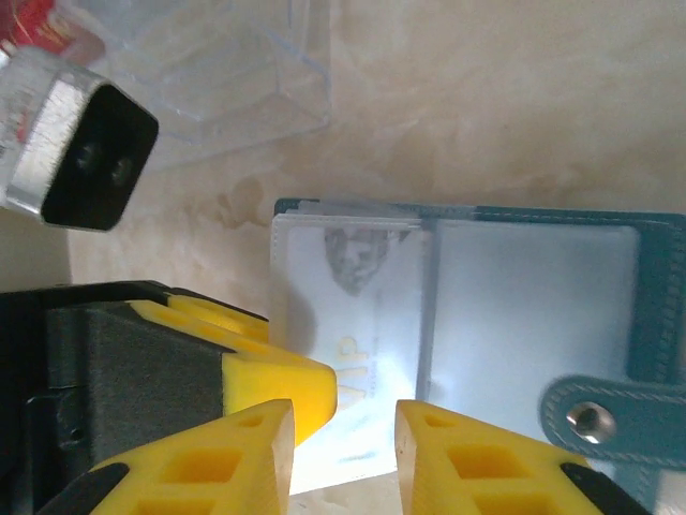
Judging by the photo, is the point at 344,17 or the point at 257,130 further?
the point at 257,130

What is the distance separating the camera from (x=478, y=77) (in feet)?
0.480

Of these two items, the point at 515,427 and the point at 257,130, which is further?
the point at 257,130

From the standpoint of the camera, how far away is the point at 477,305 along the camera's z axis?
5.34 inches

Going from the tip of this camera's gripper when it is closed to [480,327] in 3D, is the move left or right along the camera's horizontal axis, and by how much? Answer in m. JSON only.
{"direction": "right", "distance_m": 0.043}

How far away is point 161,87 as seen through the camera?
274 mm

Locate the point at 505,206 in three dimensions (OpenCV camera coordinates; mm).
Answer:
(54, -19, 141)

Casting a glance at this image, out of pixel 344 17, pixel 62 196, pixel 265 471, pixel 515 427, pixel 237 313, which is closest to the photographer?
pixel 265 471

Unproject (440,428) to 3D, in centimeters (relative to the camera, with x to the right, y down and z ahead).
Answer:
(1.7, 3.0, 7.5)

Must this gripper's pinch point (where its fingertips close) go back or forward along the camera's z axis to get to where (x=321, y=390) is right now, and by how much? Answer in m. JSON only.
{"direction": "forward", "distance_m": 0.029}

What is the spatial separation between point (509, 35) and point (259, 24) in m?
0.131

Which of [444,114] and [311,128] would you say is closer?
[444,114]

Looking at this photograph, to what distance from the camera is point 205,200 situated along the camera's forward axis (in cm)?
25.1

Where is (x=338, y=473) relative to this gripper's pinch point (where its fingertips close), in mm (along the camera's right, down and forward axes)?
(-2, 36, 48)

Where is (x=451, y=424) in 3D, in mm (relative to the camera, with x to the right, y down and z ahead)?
(20, 30, 77)

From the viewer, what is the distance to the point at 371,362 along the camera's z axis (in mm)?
140

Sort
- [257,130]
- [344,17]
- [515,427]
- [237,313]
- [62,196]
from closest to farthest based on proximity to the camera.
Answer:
[62,196], [515,427], [237,313], [344,17], [257,130]

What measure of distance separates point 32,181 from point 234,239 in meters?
0.133

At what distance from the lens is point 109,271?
338mm

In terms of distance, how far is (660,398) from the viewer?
0.356 feet

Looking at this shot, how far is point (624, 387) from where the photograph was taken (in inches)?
4.39

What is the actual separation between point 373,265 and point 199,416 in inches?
2.64

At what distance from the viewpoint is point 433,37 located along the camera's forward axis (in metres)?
0.156

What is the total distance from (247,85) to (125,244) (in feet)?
0.555

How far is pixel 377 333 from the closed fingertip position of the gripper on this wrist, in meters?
0.050

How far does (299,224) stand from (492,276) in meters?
0.062

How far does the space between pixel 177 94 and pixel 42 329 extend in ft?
0.661
